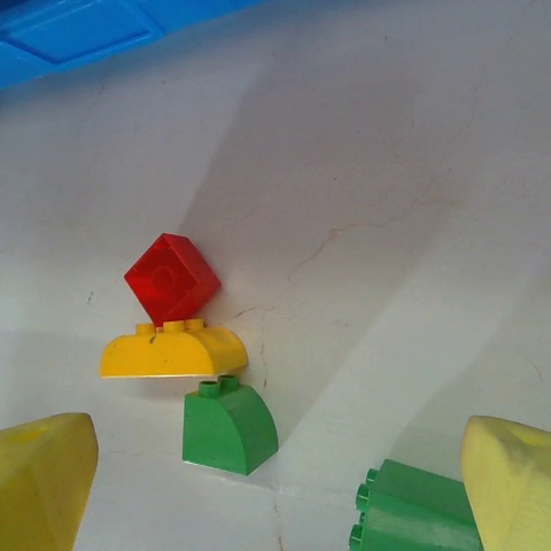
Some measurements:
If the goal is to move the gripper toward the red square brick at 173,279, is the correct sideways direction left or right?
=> left
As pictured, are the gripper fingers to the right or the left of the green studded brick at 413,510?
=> left
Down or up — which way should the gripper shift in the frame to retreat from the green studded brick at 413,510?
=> up
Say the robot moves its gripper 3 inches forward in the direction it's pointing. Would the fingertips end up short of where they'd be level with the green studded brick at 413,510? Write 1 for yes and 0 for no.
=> 0
